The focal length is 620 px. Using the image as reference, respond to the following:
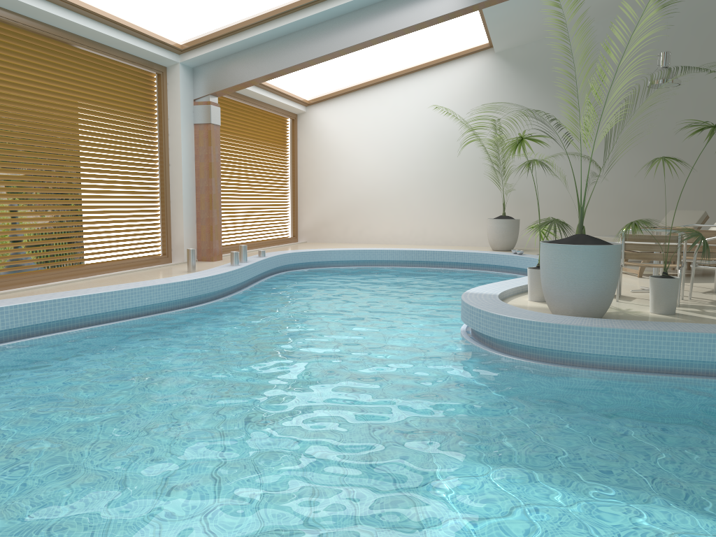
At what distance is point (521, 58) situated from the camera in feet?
42.9

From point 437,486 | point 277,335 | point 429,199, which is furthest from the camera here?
point 429,199

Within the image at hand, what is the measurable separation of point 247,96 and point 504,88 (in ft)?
17.8

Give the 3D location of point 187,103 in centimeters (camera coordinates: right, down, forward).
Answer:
(-266, -257, 965)

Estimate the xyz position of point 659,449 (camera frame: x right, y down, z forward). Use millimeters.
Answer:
(1525, 917, 3135)

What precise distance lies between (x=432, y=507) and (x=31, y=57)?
23.6ft

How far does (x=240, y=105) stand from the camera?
485 inches

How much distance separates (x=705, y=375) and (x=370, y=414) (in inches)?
102

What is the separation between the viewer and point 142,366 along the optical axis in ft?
15.3

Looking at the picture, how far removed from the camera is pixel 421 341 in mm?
5537

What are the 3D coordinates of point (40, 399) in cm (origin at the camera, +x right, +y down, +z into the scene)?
(-198, 82, 387)

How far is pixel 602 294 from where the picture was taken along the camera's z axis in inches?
199

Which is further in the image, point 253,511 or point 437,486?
point 437,486

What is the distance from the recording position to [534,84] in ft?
42.8

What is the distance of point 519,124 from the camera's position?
13.2m

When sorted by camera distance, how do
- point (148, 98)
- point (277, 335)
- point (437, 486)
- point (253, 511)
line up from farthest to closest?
point (148, 98) > point (277, 335) > point (437, 486) > point (253, 511)

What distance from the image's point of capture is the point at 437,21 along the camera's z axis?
28.9 ft

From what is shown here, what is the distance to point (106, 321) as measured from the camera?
6.29 meters

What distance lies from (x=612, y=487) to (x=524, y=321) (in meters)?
2.18

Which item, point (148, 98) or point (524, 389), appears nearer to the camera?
point (524, 389)

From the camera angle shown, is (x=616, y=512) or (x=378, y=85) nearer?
(x=616, y=512)

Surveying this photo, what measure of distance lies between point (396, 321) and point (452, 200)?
7.82m

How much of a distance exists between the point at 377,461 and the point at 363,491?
320 mm
